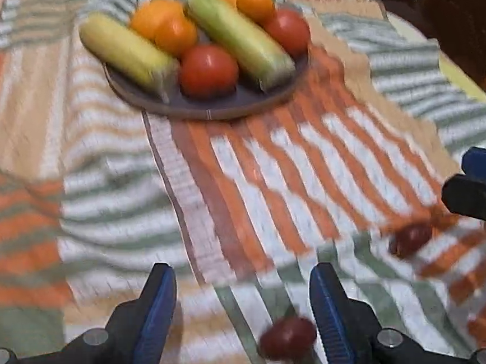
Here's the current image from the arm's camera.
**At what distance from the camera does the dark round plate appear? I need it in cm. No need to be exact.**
27

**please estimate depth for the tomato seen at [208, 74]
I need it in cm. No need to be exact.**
26

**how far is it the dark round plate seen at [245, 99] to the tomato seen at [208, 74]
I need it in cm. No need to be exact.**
4

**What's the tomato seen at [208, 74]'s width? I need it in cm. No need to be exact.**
5

